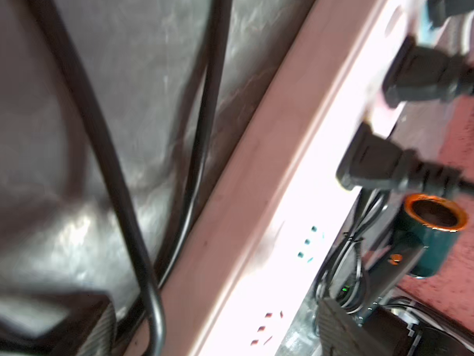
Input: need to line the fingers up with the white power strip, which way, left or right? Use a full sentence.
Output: To center on the white power strip, the arm must translate right.
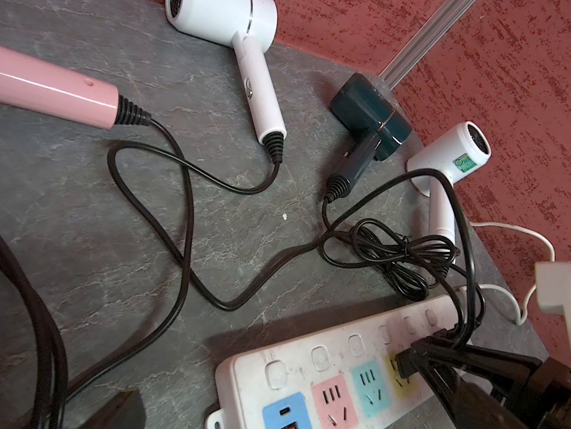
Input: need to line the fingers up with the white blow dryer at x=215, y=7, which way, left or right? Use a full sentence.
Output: To center on the white blow dryer at x=215, y=7, the arm must translate left.
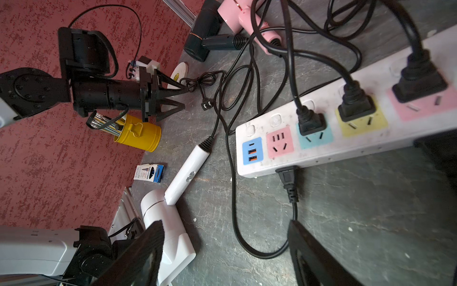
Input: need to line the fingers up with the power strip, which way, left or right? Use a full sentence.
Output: To center on the power strip, the arm must translate right.
